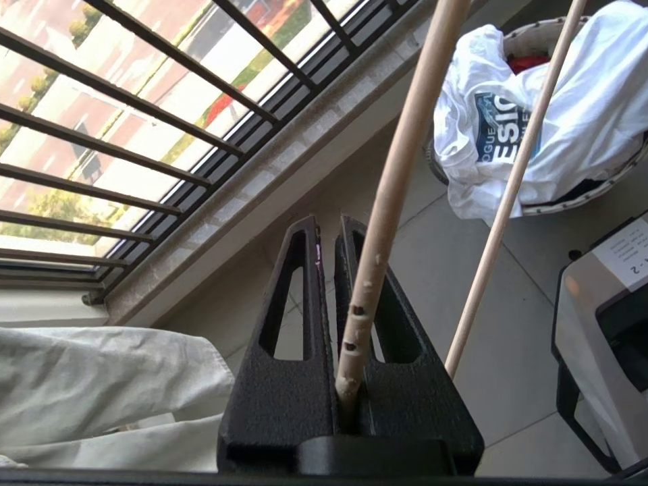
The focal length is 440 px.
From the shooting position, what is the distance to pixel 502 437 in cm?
120.3

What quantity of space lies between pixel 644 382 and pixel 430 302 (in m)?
0.52

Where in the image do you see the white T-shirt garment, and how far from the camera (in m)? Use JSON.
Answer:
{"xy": [598, 101], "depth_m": 0.790}

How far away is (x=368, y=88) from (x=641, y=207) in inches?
28.14

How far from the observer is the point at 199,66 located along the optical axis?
2.951ft

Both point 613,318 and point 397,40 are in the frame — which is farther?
point 397,40

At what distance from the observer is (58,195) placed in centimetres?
100.5

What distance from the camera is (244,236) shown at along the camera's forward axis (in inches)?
56.34

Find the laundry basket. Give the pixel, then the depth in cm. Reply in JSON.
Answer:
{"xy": [591, 196], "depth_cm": 85.7}

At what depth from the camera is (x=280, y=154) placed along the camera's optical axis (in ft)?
4.01

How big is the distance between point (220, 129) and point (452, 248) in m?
0.72

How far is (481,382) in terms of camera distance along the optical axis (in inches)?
48.31

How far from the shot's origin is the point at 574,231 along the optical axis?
1.16 meters

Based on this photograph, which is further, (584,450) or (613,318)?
(584,450)

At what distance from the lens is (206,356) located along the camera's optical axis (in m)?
1.02

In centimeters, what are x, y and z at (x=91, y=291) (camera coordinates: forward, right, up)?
(140.2, -77.3, -16.0)

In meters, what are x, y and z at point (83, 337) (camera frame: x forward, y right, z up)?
(0.754, -0.432, -0.169)

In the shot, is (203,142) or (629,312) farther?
(203,142)

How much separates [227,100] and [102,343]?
2.032ft
